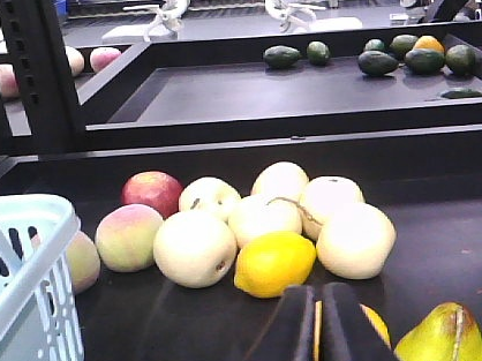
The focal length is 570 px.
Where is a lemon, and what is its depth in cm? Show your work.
Pixel: (276, 261)
Edge pixels: (257, 296), (290, 231)
Span in the image = √((290 - 257)² + (296 - 231)²) = 73 px
Actual span ≈ 7.5 cm
Depth = focal length × actual span / span in the image = 570 × 7.5 / 73 = 58.6 cm
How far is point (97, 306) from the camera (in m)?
0.604
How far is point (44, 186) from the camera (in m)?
0.831
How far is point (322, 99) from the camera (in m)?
1.240
